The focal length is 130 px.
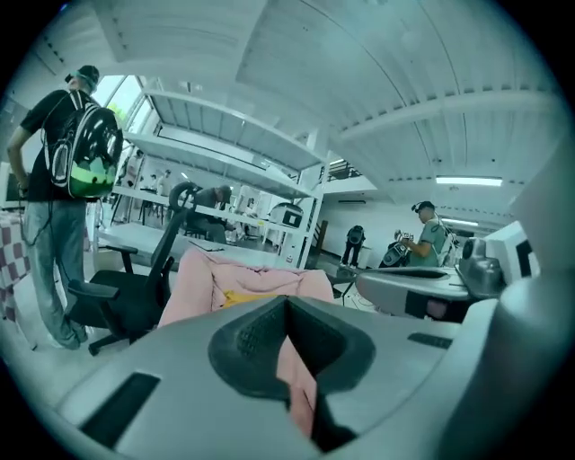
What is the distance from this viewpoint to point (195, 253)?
44.4 centimetres

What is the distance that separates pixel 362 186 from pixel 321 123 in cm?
268.0

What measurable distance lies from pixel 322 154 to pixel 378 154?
4.583ft

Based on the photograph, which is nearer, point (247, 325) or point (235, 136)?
point (247, 325)

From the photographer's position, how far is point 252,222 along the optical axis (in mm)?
1105

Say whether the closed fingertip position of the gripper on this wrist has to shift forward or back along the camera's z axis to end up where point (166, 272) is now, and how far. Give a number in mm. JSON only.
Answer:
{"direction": "forward", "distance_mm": 503}

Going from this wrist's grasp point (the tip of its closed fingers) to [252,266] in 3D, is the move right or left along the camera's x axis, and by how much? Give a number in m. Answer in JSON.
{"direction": "left", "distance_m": 0.155}

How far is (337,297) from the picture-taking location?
1600 mm

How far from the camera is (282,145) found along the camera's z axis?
1233 mm

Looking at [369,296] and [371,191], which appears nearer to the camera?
[369,296]

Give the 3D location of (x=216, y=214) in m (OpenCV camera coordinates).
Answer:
(-0.527, -0.117, 0.958)

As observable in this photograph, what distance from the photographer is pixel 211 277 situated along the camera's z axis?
45.2 centimetres

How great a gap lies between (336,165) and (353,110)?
3.51 metres

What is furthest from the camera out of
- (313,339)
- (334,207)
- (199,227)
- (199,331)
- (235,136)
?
(334,207)

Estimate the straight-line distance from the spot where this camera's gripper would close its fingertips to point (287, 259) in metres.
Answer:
1.44

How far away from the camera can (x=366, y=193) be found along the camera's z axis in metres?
3.96

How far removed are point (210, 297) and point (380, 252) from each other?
4675 mm

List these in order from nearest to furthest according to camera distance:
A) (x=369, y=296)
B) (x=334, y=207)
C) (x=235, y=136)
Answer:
(x=369, y=296) → (x=235, y=136) → (x=334, y=207)

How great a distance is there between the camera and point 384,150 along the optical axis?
77.78 inches

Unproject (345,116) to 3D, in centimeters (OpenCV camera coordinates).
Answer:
(88.3, -171.1, 159.6)

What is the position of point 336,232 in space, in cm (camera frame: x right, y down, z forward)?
(193.8, 9.8, 510.9)

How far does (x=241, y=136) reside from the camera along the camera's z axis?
1196 mm

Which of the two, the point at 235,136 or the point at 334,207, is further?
the point at 334,207

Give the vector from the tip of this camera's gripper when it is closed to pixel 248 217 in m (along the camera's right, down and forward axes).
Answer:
(-0.321, -0.151, 0.973)

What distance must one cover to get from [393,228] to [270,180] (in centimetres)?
421.4

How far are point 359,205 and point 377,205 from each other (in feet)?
2.13

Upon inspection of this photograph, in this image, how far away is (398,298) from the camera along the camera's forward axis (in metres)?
0.08
